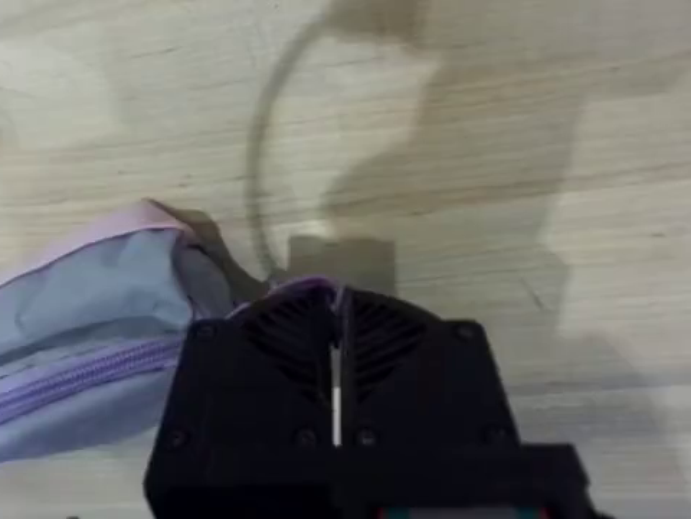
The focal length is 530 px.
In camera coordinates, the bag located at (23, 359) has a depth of 8.4 in.
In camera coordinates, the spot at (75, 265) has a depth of 8.5 in.
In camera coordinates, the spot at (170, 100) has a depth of 8.3 in.
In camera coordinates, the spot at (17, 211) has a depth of 9.2 in.
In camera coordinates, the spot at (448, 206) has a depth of 8.4 in.
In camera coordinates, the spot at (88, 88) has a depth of 8.4 in.
